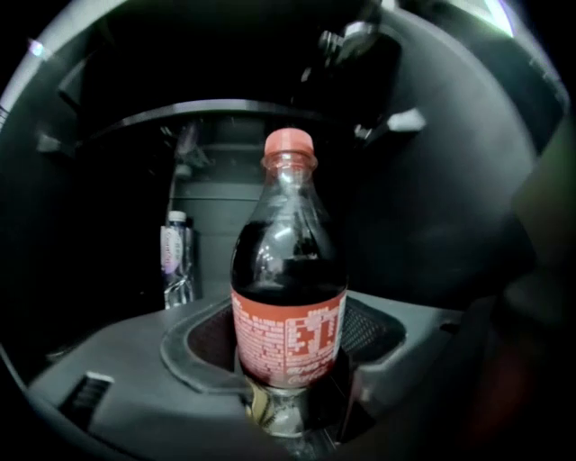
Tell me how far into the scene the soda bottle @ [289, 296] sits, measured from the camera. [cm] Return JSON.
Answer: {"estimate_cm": 5.6}
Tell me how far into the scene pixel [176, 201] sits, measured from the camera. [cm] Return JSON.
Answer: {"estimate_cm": 24.5}
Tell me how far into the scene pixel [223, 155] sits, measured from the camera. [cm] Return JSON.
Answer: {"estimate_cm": 27.2}
